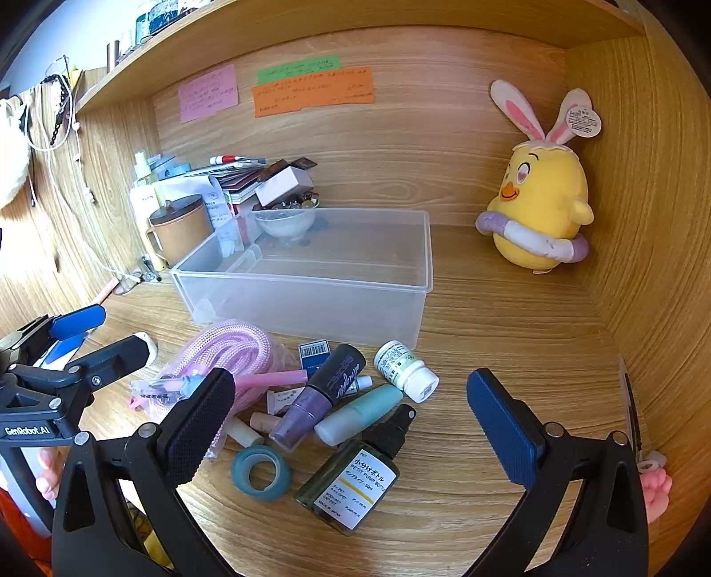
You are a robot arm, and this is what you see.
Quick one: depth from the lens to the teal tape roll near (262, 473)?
~15.9 centimeters
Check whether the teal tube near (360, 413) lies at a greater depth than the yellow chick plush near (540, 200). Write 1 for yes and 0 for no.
0
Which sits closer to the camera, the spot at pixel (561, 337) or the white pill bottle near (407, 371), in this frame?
the white pill bottle near (407, 371)
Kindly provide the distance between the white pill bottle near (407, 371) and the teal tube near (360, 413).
~4.8 centimeters
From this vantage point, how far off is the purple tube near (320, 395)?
~17.2 centimeters
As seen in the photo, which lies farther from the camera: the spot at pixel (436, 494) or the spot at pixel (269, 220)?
the spot at pixel (269, 220)
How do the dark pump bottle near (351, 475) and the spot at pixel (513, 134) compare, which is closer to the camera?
the dark pump bottle near (351, 475)
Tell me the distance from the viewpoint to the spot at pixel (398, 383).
~19.7 centimeters
